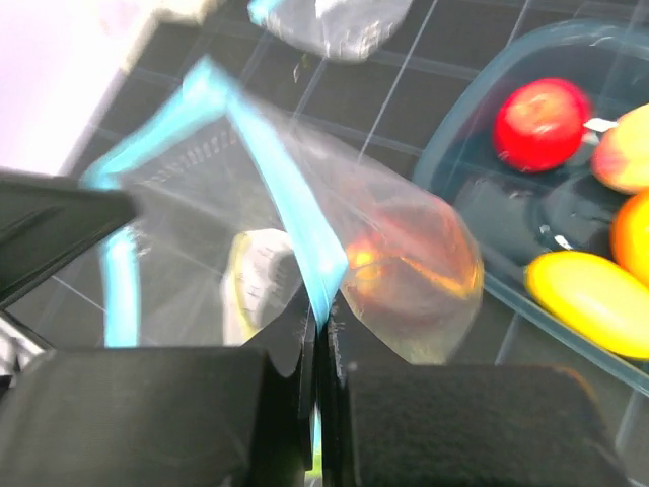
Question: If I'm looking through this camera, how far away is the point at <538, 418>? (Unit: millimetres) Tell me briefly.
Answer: 31 mm, roughly.

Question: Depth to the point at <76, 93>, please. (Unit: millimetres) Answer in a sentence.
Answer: The depth is 607 mm.

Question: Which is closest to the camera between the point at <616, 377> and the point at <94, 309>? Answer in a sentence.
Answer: It's the point at <616, 377>.

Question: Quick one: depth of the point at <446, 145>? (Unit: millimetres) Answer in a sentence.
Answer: I'd estimate 350 mm.

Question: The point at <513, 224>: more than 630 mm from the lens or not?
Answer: Nope

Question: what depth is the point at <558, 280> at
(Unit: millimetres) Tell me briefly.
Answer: Looks like 315 mm.

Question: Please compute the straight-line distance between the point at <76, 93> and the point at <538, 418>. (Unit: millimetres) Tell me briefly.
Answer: roughly 744 mm

